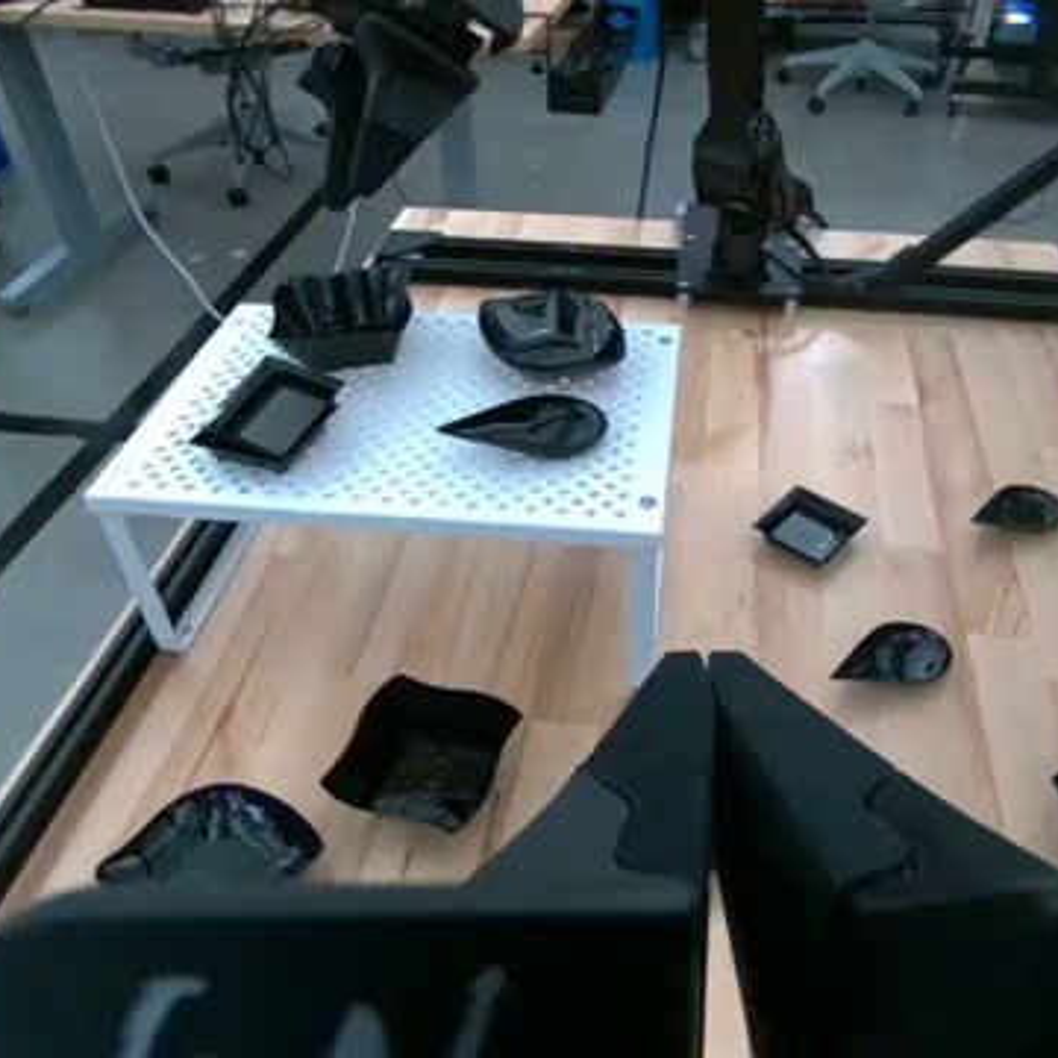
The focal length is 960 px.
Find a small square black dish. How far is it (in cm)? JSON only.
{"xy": [809, 527], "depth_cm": 69.5}
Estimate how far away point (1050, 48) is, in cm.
358.4
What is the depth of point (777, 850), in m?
0.074
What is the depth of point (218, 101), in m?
3.557
